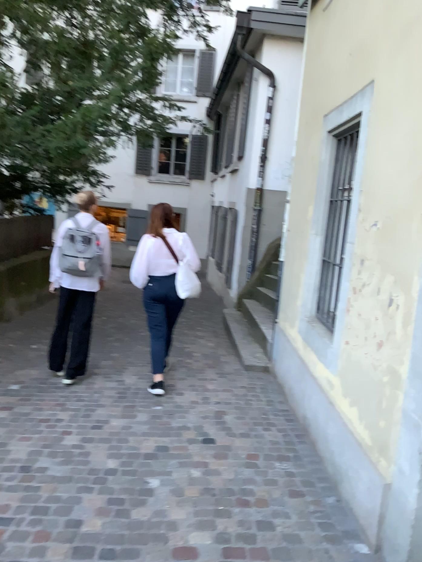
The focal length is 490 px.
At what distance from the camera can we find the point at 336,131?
130 inches

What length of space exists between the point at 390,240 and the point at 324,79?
1990 millimetres

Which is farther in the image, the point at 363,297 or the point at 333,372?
the point at 333,372

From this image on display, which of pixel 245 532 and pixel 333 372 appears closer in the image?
pixel 245 532

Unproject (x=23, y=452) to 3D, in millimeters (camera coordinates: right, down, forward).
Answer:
(-1156, 1061, 3013)

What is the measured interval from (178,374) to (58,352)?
1141 millimetres

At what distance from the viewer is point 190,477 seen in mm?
2797

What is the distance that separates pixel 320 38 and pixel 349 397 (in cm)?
296

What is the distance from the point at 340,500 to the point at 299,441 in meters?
0.74

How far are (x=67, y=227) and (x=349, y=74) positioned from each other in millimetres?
2540

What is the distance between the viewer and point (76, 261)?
414 centimetres

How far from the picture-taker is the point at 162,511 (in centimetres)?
246

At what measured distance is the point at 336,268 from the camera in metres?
3.23

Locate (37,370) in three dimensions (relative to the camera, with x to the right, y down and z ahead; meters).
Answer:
(-1.63, 0.84, 4.57)

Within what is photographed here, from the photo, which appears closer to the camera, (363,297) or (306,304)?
(363,297)

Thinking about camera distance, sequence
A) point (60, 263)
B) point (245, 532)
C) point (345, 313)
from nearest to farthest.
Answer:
point (245, 532)
point (345, 313)
point (60, 263)

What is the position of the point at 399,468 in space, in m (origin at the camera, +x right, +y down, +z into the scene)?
(0.76, 0.76, 1.98)

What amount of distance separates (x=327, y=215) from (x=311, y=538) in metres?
2.15

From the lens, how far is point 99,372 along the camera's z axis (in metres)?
4.59

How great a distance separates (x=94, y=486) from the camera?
2.66 meters

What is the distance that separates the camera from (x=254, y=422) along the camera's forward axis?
3613 mm

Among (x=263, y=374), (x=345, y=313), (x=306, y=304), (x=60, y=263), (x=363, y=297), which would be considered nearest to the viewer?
(x=363, y=297)

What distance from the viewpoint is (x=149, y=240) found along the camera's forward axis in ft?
13.8
